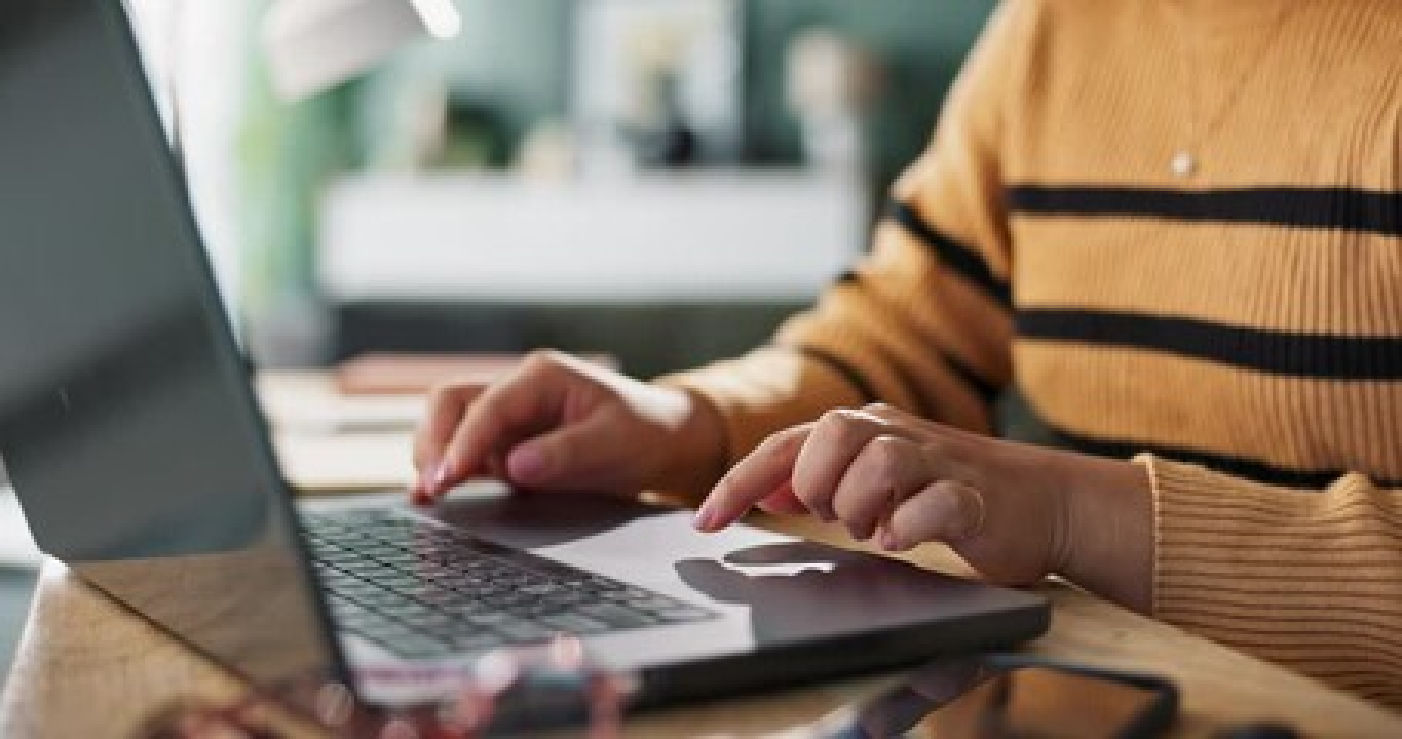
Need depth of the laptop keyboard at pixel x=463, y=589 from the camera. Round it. 102 cm.
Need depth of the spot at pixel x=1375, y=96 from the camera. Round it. 136 cm.
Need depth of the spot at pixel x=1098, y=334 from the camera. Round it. 151 cm.
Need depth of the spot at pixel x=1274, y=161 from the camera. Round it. 141 cm.
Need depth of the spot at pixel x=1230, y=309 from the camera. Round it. 142 cm.
